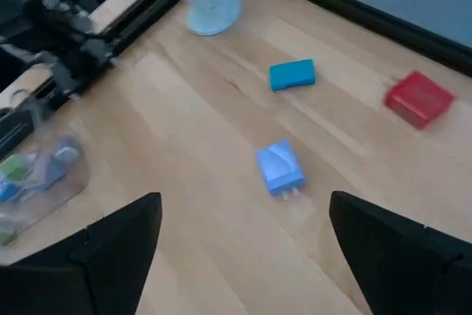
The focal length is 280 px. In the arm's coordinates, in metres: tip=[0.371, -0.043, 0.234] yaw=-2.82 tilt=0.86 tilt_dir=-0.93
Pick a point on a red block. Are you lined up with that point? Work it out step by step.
Red block: at (419, 100)
Going straight down, the gripper lands at: (308, 260)
Offset right in the picture ≈ 0.148 m
Offset up in the picture ≈ 0.167 m
Picture right, in the arm's axes = (cos(yaw), sin(yaw)) = (cos(-2.82), sin(-2.82)) = (-0.949, -0.316)
Picture up, in the arm's axes = (-sin(yaw), cos(yaw)) = (0.316, -0.949)
Move = offset right × picture right + offset up × picture up = 0.148 × (-0.949, -0.316) + 0.167 × (0.316, -0.949) = (-0.088, -0.205) m
New position = tip + move = (0.371, -0.043) + (-0.088, -0.205) = (0.283, -0.248) m
Length of the move = √((-0.088)² + (-0.205)²) = 0.223 m
Lined up (within 0.02 m)? 0.223 ≥ 0.02, so no
